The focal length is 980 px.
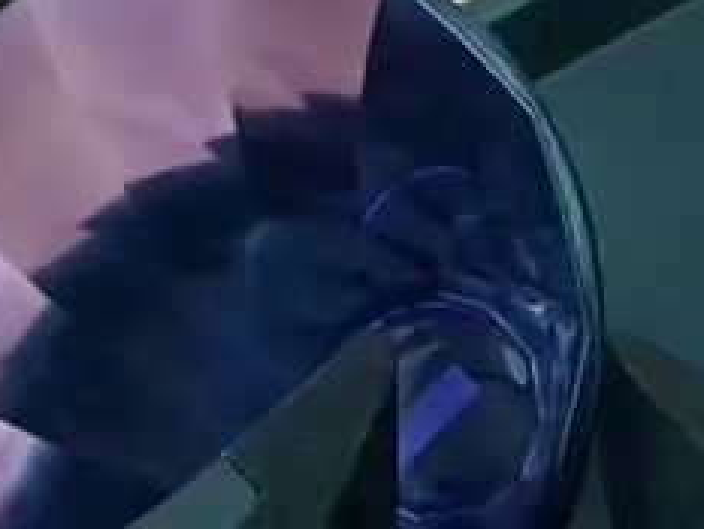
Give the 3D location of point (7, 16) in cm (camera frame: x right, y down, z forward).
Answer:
(-4.3, -3.1, 12.4)

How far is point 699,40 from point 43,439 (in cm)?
19.5

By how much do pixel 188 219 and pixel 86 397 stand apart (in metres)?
0.028

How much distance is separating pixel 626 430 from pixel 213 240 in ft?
0.234

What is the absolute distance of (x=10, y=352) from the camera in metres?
0.136

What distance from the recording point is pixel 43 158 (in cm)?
13.3

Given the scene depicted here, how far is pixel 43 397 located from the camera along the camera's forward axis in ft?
0.450

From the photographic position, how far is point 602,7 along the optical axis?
251mm

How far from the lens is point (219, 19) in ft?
0.408

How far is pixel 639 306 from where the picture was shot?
243mm

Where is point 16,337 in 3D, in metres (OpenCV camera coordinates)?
(-0.045, 0.010, 0.136)

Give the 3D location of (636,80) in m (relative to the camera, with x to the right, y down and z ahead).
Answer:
(0.076, -0.049, 0.254)

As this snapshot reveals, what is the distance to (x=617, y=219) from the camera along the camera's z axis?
0.249m

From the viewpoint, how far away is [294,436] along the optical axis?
0.261 feet

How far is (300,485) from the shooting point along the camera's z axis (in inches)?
2.79
